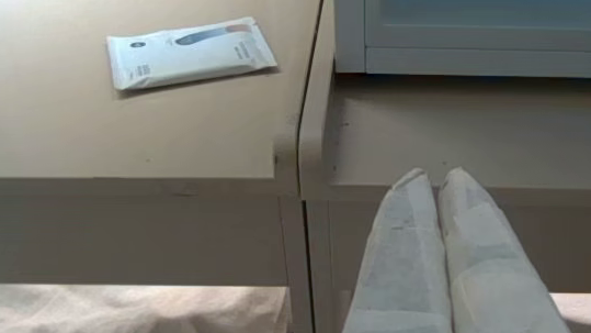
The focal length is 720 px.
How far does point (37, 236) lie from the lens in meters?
0.50

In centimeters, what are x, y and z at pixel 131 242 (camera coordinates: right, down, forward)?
(-11.0, 5.3, 50.0)

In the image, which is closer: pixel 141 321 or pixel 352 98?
pixel 352 98

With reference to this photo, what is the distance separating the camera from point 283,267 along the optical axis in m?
0.51

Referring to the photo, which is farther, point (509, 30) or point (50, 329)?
point (50, 329)

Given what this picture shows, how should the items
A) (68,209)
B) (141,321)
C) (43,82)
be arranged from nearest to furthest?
(68,209) → (43,82) → (141,321)

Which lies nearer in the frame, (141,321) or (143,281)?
(143,281)

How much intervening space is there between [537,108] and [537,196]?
0.307ft

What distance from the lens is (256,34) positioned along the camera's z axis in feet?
2.02

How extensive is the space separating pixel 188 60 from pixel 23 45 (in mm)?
151

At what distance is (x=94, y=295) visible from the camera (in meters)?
0.79

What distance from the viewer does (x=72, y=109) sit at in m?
0.54

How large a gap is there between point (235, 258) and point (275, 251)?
2.9 cm

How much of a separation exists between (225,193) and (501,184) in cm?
17.5

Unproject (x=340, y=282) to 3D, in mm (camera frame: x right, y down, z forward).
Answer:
(33, 85, 516)

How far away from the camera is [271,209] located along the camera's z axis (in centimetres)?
47.4

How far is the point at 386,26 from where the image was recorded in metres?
0.51

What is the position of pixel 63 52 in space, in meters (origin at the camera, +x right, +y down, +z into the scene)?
(-0.185, -0.090, 0.618)

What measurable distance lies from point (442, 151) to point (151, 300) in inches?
15.84

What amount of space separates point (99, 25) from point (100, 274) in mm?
241

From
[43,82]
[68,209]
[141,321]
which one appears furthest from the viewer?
[141,321]

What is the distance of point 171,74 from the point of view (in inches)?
22.16

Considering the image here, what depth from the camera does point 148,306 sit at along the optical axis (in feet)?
2.47
